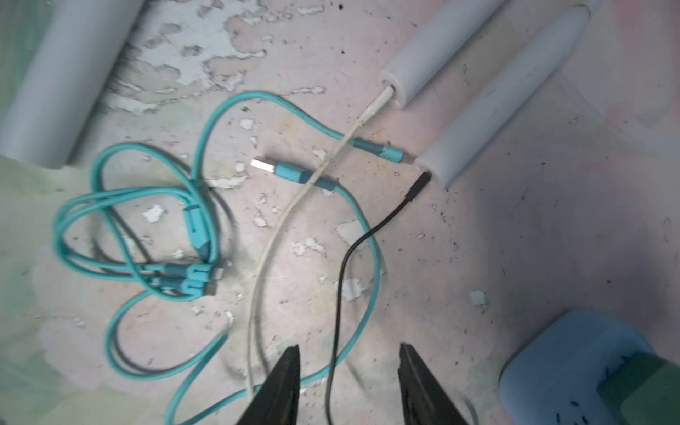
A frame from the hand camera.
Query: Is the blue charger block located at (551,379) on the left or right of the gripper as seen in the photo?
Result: Right
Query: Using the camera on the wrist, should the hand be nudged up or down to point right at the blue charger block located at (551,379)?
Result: Down
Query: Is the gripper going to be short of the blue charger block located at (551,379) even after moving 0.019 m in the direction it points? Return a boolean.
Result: True
